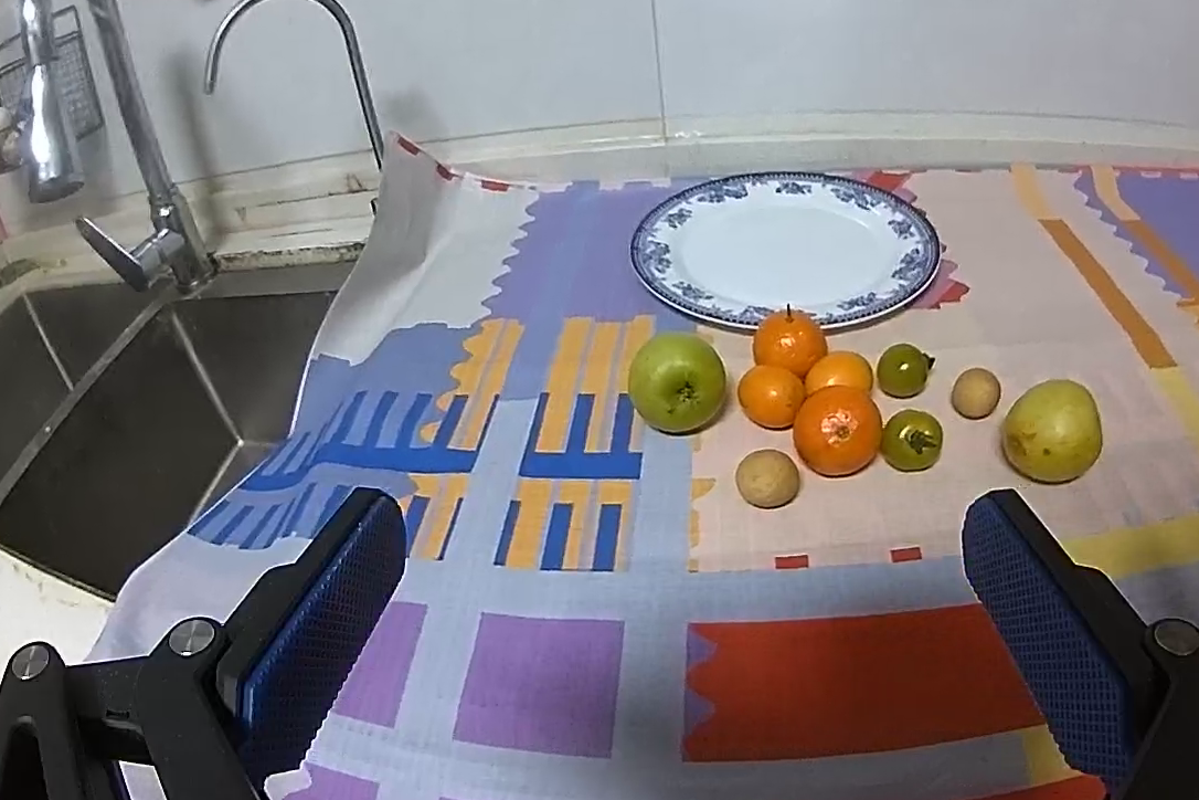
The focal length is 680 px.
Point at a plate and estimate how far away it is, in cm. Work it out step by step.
Position in the image: (787, 248)
Edge pixels: (629, 253), (941, 253)
Apparent span = 941 - 629 = 312 px
Physical span ≈ 21.8 cm
Depth = focal length × physical span / apparent span = 680 × 21.8 / 312 = 47.5 cm
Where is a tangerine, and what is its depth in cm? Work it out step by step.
Position in the image: (818, 406)
Edge pixels: (832, 476), (843, 385)
Apparent span = √((843 - 832)² + (476 - 385)²) = 92 px
Physical span ≈ 4.2 cm
Depth = focal length × physical span / apparent span = 680 × 4.2 / 92 = 31.0 cm
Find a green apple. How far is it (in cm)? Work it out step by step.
Position in the image: (679, 382)
Edge pixels: (628, 383), (729, 383)
Apparent span = 729 - 628 = 101 px
Physical span ≈ 4.9 cm
Depth = focal length × physical span / apparent span = 680 × 4.9 / 101 = 33.0 cm
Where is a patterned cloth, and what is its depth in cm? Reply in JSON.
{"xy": [804, 690], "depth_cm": 22.0}
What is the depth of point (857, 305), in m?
0.406
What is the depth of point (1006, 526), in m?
0.092
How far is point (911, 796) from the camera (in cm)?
17.7
